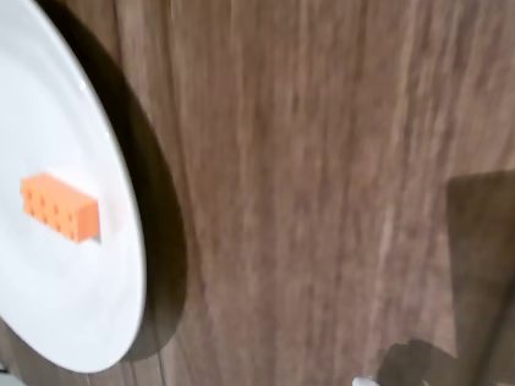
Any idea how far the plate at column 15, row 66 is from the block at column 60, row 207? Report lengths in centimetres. Somewhere around 6.8 cm.
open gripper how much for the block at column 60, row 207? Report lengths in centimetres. About 1.9 cm.
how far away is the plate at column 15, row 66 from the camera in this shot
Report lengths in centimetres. Estimated at 18.7 cm.
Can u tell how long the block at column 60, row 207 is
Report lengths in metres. It measures roughly 0.038 m.
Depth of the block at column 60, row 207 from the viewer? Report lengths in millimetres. Approximately 178 mm.
